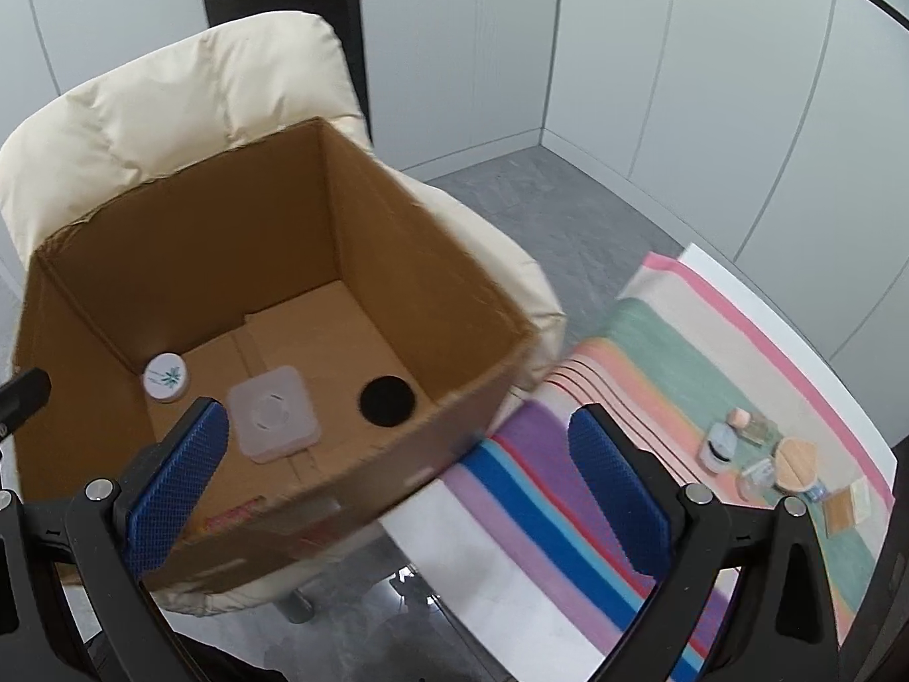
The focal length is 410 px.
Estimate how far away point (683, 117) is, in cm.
90.3
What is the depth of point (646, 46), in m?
0.892
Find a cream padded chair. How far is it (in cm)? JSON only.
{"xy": [182, 87], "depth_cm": 42.6}
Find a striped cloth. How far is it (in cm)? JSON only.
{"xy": [660, 345], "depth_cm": 36.9}
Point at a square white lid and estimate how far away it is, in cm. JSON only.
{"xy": [273, 414], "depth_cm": 35.3}
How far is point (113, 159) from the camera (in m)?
0.409
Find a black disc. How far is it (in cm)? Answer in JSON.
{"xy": [388, 401], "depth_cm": 38.8}
